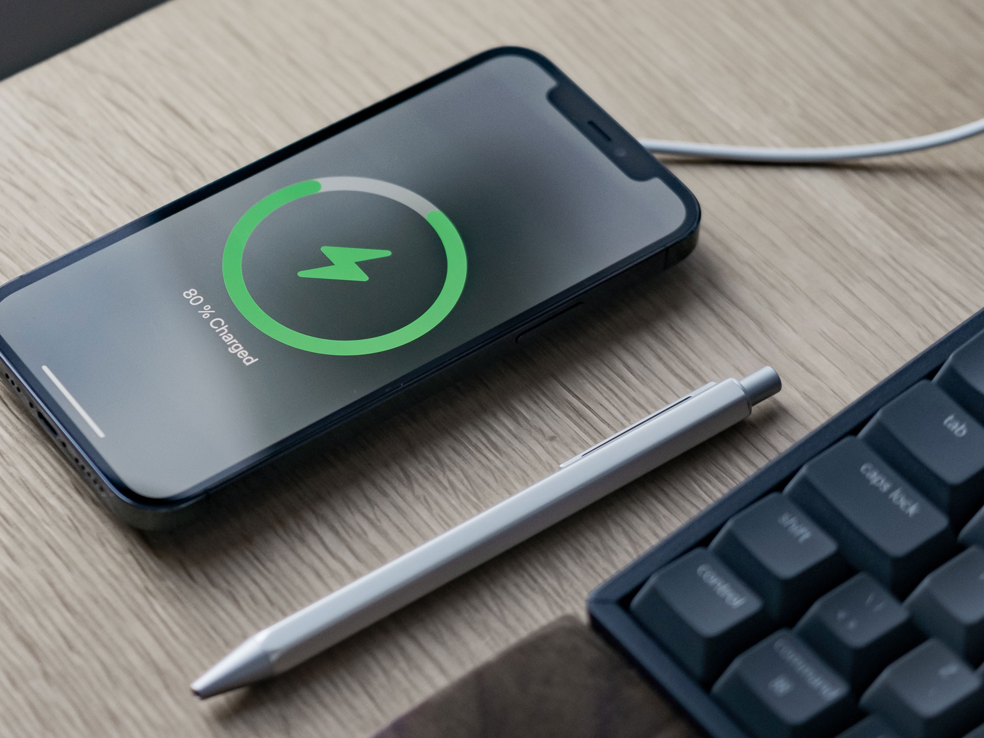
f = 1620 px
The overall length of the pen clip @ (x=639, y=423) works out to 3.6 cm.
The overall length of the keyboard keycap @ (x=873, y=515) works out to 3.0 cm.
